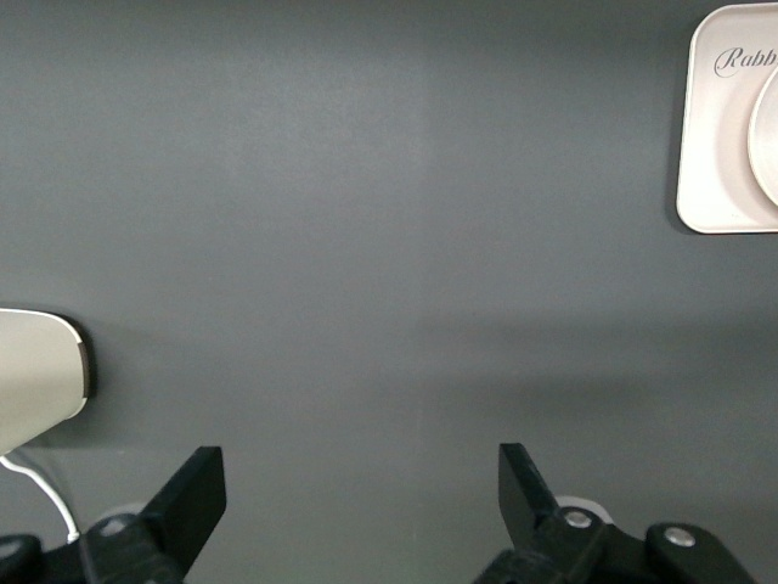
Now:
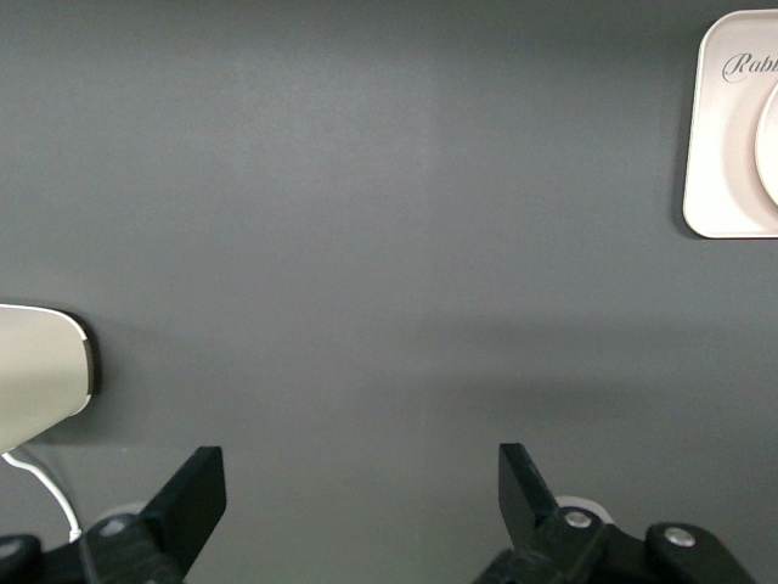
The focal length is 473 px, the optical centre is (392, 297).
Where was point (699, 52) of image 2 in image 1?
[690, 47]
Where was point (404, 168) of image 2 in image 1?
[396, 167]
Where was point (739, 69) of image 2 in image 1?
[731, 64]
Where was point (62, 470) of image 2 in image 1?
[59, 473]
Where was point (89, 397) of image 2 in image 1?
[85, 400]
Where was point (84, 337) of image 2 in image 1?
[79, 340]
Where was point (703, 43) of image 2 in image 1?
[694, 37]
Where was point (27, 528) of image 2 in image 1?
[26, 529]
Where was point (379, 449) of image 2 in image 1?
[376, 449]
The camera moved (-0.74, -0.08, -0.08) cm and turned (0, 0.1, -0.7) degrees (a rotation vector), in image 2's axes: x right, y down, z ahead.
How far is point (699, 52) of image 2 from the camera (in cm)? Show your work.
Match in image 1: (690, 47)
Lens distortion: small
Corrected for the turn = (690, 47) rotated by (0, -0.1, 0.7) degrees = (692, 51)
Shift in x = 692 - 699 = -7 px, too small to triangulate
Depth: about 47.5 cm
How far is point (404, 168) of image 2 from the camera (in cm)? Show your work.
Match in image 1: (396, 167)
Lens distortion: small
Corrected for the turn = (396, 167) rotated by (0, -0.1, 0.7) degrees = (397, 167)
Shift in x = 397 - 404 = -7 px, too small to triangulate
Depth: about 51.6 cm
